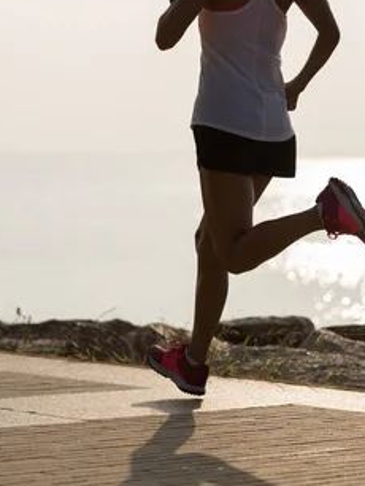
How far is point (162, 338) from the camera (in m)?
10.883
